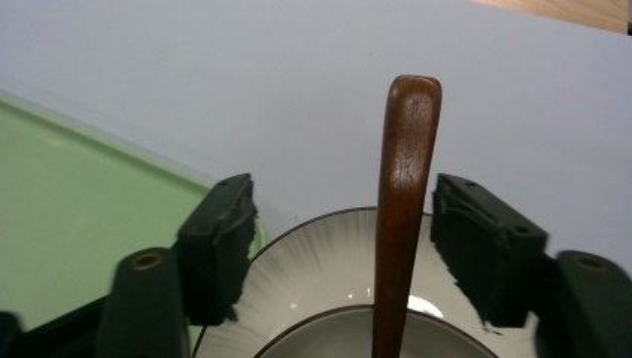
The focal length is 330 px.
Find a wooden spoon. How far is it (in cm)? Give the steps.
Location: (413, 105)
Edges: (377, 214), (421, 220)
Size in the image = sqrt((421 - 377)^2 + (220 - 214)^2) = 44 px
True size: about 1.2 cm
Depth = focal length * true size / size in the image = 330 * 1.2 / 44 = 9.0 cm
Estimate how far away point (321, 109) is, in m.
0.237
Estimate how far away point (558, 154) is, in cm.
21.7
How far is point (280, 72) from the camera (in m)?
0.253
